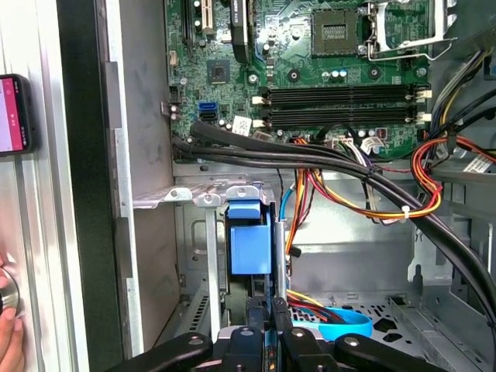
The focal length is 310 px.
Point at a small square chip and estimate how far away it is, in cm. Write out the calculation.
Location: (335, 38)
Endpoints: (311, 32), (356, 32)
Apparent size = 356 − 311 = 45 px
True size ≈ 4.1 cm
Distance = focal length × true size / apparent size = 310 × 4.1 / 45 = 28.2 cm
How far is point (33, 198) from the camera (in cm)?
33.2
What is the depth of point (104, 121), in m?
0.146
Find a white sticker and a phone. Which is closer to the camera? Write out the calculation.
White sticker: pixel (242, 124), depth ≈ 22.9 cm
Phone: pixel (16, 129), depth ≈ 31.1 cm
Comparison: 22.9 < 31.1
Closer to the camera: white sticker
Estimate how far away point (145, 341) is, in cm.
21.1
